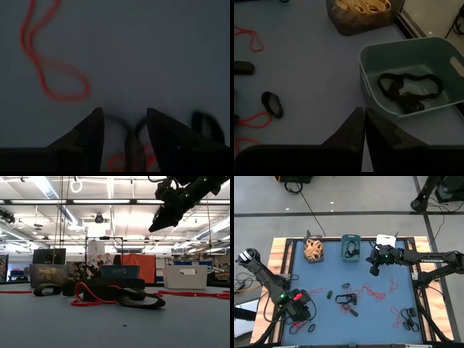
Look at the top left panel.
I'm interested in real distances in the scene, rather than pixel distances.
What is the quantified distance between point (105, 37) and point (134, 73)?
52 millimetres

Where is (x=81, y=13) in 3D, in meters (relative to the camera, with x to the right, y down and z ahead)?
(-0.036, -0.079, 0.167)

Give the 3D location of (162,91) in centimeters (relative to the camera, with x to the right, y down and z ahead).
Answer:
(5.7, 0.7, 18.7)

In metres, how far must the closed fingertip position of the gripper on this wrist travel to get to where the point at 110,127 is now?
0.08

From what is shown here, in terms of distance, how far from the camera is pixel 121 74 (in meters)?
0.18

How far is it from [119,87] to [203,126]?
0.12 m

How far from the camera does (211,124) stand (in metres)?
0.20

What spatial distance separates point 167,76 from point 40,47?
5.81 inches

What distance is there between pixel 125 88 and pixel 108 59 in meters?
0.04

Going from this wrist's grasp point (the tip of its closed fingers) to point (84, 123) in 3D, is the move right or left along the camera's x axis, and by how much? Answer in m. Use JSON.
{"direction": "left", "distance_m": 0.023}

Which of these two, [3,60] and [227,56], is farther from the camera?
[227,56]

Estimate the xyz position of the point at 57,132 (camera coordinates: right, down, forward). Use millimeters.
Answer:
(-65, 52, 172)

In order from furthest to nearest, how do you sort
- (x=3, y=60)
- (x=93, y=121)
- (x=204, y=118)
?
1. (x=204, y=118)
2. (x=3, y=60)
3. (x=93, y=121)

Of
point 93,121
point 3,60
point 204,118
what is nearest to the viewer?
point 93,121

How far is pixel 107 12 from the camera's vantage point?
171 mm

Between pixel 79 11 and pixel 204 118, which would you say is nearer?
pixel 79 11

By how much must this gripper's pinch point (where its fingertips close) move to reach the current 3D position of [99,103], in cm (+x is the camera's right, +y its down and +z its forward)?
(-2.5, 0.0, 6.8)

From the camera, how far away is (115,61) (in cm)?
17.6

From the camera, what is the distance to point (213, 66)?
0.20 metres

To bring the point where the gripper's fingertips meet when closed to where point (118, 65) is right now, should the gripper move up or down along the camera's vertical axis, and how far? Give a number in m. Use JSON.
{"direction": "up", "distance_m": 0.043}

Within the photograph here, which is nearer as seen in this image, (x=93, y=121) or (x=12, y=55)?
(x=93, y=121)

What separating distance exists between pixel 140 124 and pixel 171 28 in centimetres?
11.9

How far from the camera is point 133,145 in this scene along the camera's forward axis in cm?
18.6

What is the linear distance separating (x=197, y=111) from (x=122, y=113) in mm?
95

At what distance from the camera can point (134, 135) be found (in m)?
0.19

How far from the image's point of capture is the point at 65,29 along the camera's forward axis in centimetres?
16.6

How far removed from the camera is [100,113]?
94mm
